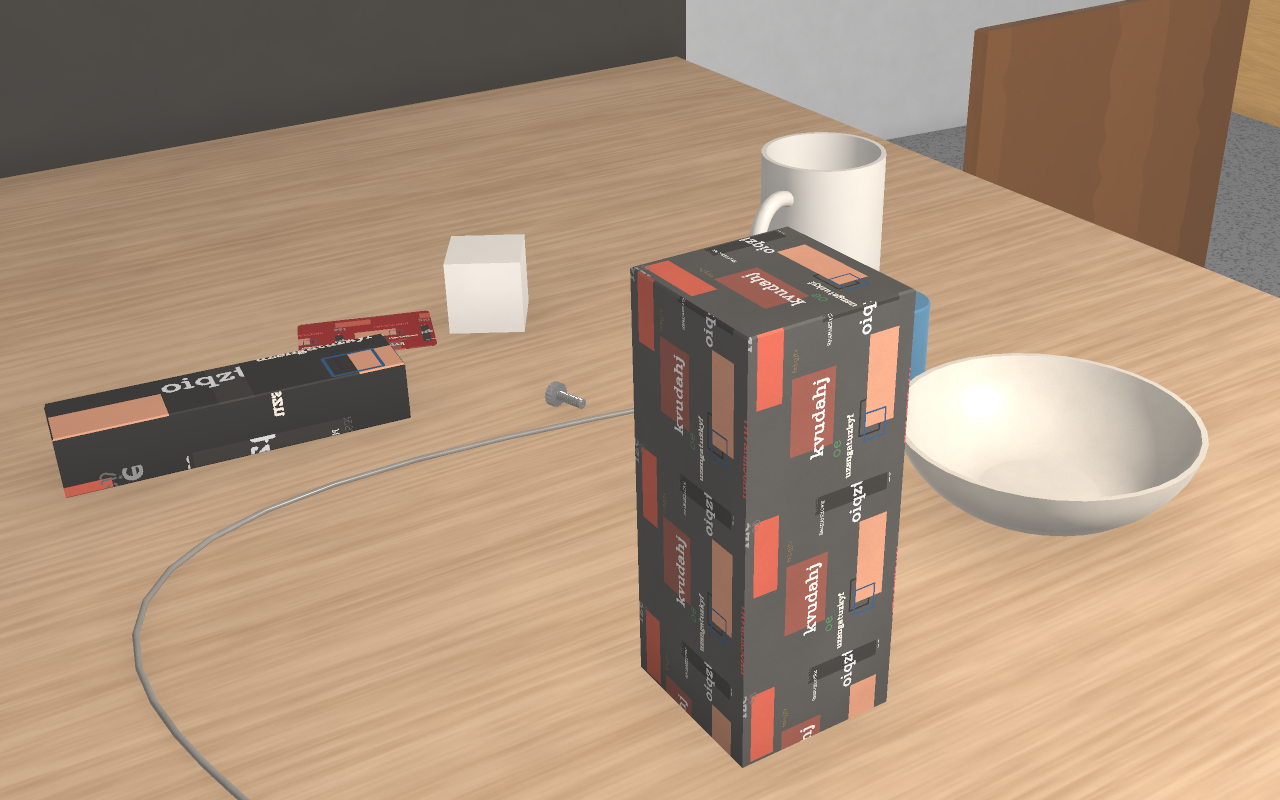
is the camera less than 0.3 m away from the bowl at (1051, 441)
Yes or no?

no

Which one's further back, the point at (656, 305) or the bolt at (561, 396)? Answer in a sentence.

Measured from the camera, the farther of the point at (656, 305) and the bolt at (561, 396) is the bolt at (561, 396).

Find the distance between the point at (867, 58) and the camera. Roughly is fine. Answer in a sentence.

The distance from the camera to the point at (867, 58) is 3.85 m.

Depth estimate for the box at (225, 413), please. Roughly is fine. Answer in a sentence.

The box at (225, 413) sits 0.79 m from the camera.

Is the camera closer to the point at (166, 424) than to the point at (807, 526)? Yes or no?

no

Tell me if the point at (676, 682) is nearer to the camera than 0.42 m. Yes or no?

no

